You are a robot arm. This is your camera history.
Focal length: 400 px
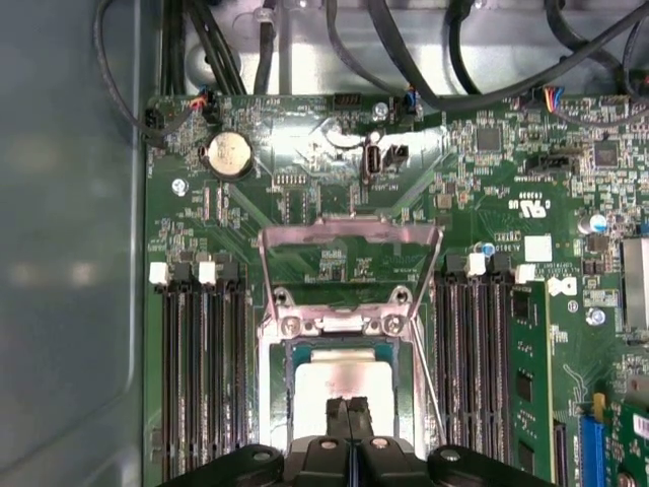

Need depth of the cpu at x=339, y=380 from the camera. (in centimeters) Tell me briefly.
17.5 cm, roughly.
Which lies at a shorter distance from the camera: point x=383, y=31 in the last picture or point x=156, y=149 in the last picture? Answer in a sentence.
The closer one is point x=383, y=31 in the last picture.
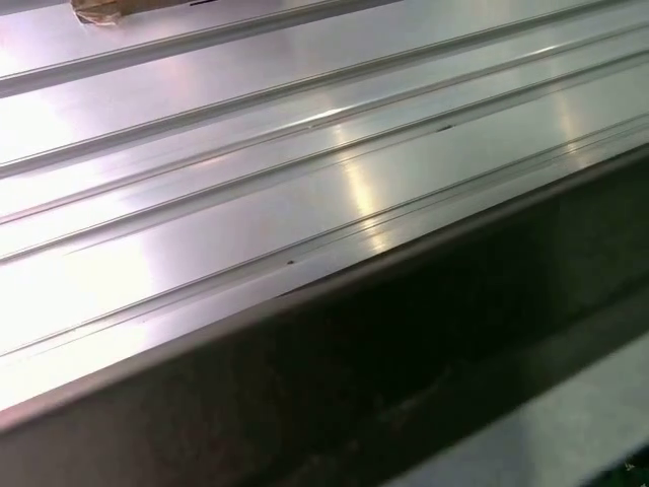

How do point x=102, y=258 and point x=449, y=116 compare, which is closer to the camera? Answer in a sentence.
Point x=102, y=258 is the nearer one.
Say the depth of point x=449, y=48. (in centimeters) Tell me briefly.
Around 22.4 cm.
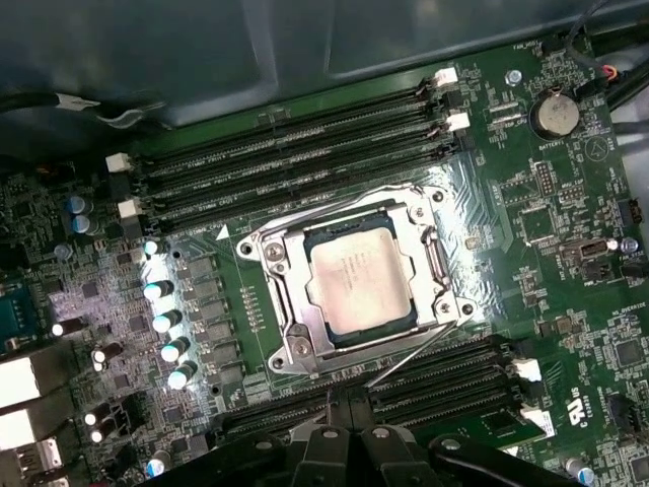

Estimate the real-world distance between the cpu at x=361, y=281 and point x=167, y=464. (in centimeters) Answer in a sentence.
My estimate is 12.2 cm.
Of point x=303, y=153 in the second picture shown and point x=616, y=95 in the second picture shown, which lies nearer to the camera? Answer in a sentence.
It looks like point x=303, y=153 in the second picture shown is nearer.
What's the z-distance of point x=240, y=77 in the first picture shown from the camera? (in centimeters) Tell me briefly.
Around 20.4 cm.
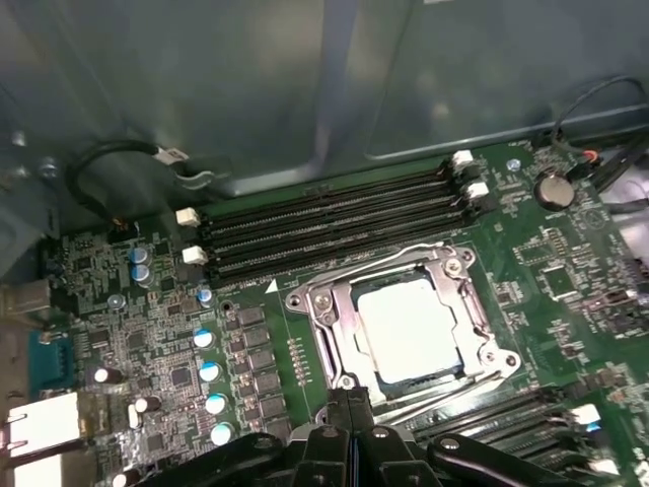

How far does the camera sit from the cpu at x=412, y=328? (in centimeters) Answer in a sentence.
It's about 18.8 cm away.
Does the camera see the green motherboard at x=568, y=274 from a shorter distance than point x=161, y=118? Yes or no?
no
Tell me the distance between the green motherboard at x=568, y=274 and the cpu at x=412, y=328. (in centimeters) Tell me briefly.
Best guess: 9.7 cm.
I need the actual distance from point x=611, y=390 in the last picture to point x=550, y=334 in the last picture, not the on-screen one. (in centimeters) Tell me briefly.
Approximately 3.8 cm.
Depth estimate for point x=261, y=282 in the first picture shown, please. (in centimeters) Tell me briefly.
Estimated at 18.5 cm.
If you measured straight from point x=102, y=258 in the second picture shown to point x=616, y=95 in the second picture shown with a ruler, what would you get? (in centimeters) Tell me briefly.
Close to 30.3 cm.
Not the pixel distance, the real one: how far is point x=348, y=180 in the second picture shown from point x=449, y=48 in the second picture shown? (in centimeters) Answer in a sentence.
I'd say 9.8 cm.
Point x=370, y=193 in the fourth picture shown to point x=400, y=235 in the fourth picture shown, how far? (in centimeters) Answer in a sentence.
It comes to 2.8 cm.
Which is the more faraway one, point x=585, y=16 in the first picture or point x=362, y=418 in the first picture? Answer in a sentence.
Point x=585, y=16 in the first picture, it's more distant.
